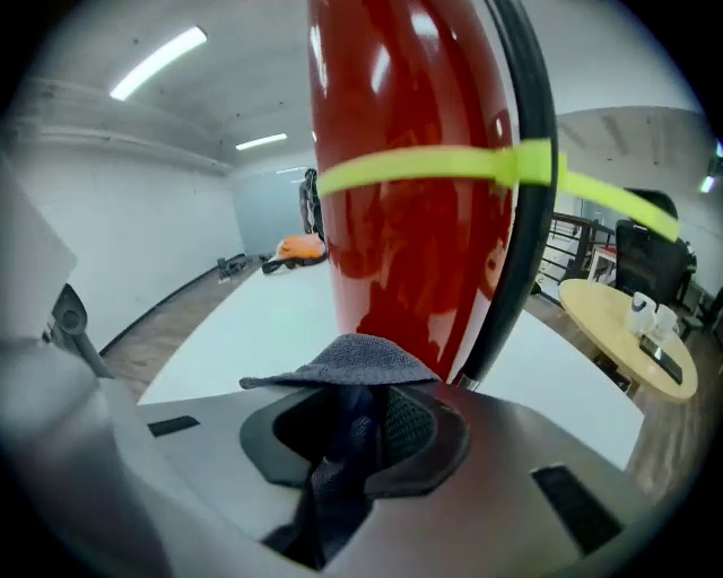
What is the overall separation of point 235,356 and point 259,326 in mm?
73

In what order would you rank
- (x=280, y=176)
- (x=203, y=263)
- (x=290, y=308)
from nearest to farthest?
(x=290, y=308)
(x=203, y=263)
(x=280, y=176)

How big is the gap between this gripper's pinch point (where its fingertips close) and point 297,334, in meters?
0.174

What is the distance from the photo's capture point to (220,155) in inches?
122.35

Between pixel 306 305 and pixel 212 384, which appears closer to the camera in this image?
pixel 212 384

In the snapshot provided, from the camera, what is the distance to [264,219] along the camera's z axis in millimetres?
4399

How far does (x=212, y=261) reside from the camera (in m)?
3.528

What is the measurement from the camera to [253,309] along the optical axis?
0.329 meters

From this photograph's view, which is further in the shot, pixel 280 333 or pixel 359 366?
pixel 280 333

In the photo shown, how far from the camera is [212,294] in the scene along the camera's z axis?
7.812 ft

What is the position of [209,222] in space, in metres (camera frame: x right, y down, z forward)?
(-3.748, -1.595, 3.335)

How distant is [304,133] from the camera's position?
3.739m

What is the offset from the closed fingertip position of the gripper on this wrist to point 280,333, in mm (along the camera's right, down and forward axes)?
(-119, 24, 151)

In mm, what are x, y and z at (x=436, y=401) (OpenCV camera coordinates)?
(33, 49, 61)

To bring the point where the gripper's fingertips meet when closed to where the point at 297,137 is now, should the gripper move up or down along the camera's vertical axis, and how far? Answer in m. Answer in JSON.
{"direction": "up", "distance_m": 4.268}

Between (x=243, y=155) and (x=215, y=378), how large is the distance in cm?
611.3

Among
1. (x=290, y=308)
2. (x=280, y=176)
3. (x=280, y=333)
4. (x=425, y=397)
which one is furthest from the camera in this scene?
(x=280, y=176)

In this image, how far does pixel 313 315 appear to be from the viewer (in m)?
0.300

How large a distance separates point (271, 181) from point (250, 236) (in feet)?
5.664

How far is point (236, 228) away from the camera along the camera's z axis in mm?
4349

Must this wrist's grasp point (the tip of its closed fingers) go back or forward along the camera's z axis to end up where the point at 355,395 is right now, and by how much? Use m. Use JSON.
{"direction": "back", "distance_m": 0.020}

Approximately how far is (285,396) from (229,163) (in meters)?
6.128

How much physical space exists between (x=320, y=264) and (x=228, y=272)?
12.403 ft

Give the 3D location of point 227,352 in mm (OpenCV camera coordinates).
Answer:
(-202, 102, 215)

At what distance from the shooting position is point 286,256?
1.795ft

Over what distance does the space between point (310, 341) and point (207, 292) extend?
341.5 centimetres
